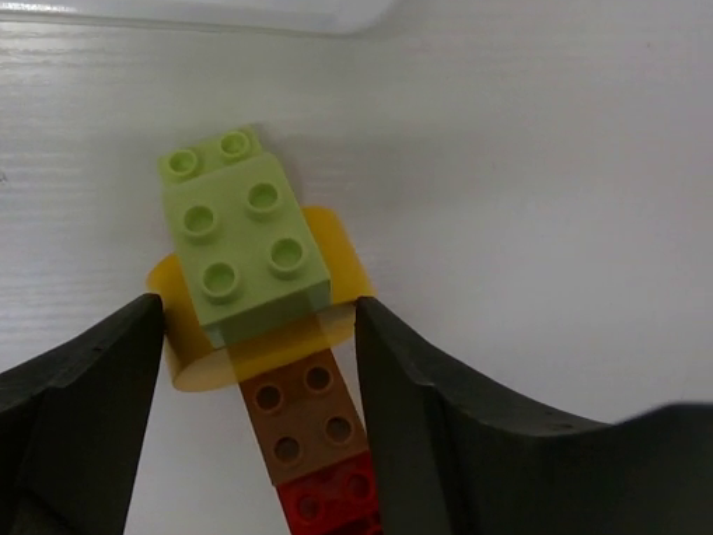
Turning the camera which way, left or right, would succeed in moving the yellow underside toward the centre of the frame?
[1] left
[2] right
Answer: 1
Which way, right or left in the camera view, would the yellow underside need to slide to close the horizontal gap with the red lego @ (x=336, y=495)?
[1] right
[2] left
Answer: 1
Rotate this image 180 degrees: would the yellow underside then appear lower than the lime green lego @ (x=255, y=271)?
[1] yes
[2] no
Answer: 2
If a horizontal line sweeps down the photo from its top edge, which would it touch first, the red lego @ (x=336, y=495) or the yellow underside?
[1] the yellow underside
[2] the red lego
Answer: 1
